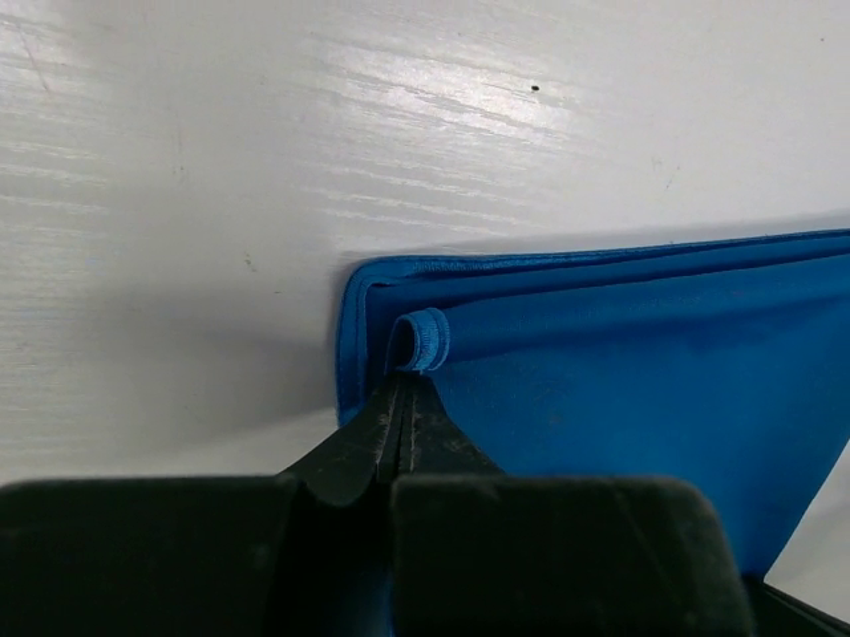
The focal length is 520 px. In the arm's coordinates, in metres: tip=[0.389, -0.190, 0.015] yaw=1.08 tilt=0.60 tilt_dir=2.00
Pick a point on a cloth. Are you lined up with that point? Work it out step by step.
Cloth: at (692, 361)
Where the gripper would land, going straight down: (405, 378)
Offset right in the image ≈ 0.117 m
Offset up in the image ≈ -0.019 m (as if seen from straight overhead; perspective puts the point's pixel above the landing spot)
Image right, in the arm's axes = (cos(yaw), sin(yaw)) = (cos(1.08), sin(1.08)) = (0.471, 0.882)
Image up, in the arm's axes = (-sin(yaw), cos(yaw)) = (-0.882, 0.471)
Move = offset right × image right + offset up × image up = 0.117 × (0.471, 0.882) + (-0.019) × (-0.882, 0.471) = (0.072, 0.094) m
Goal = tip + move = (0.389, -0.190) + (0.072, 0.094) = (0.461, -0.096) m
Distance to move = √(0.072² + 0.094²) = 0.118 m
Lined up (within 0.02 m)? 0.118 ≥ 0.02, so no
